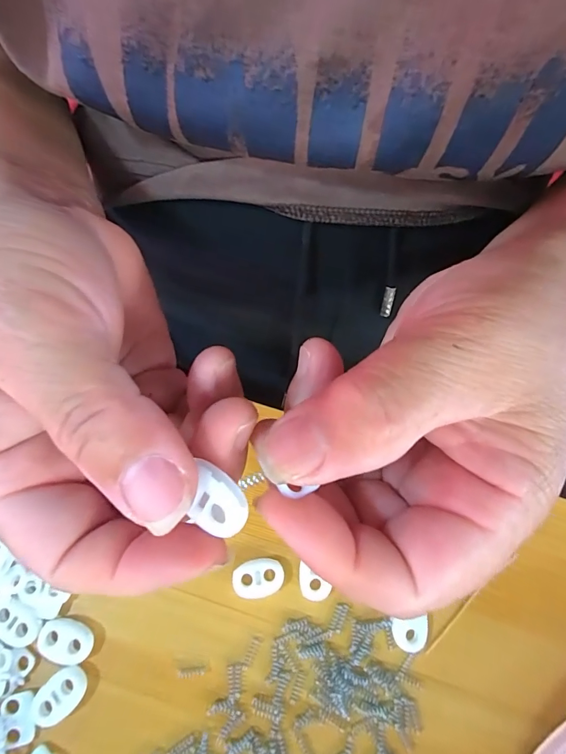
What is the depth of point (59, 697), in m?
0.16
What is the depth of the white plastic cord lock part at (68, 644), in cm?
16.7
